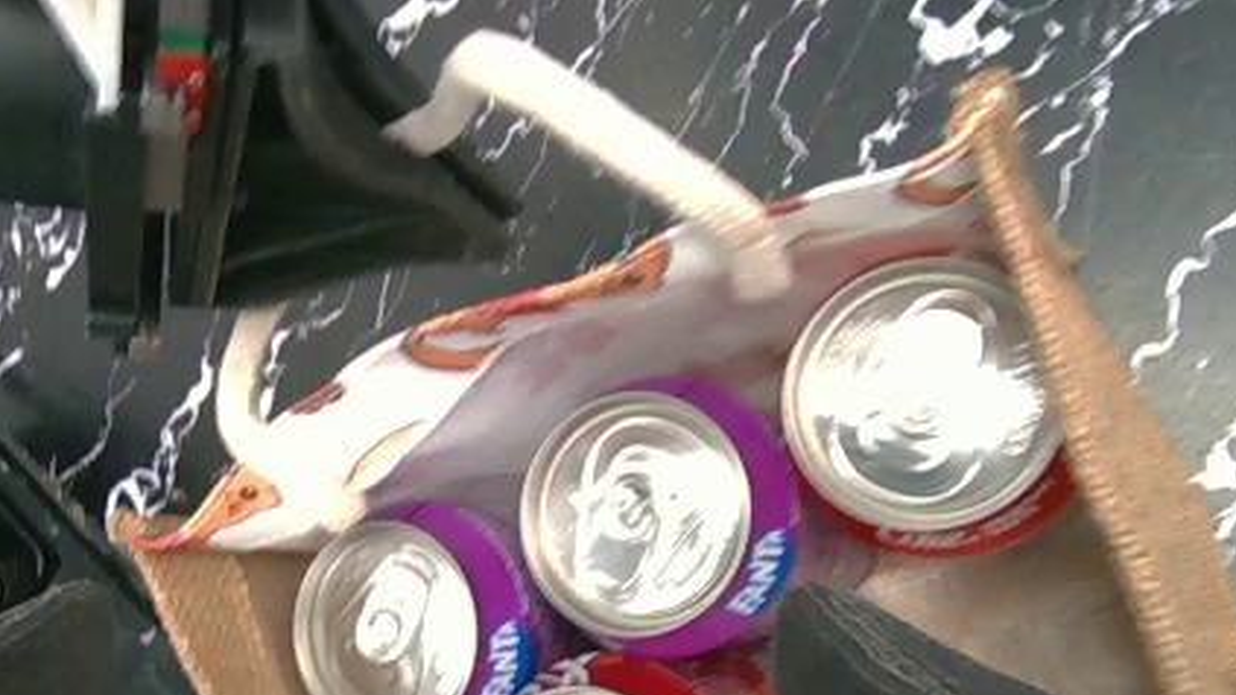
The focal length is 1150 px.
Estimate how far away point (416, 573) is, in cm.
28.0
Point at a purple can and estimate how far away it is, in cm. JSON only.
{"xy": [658, 506], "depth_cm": 25.1}
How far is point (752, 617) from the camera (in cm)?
25.1
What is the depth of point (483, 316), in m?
0.24
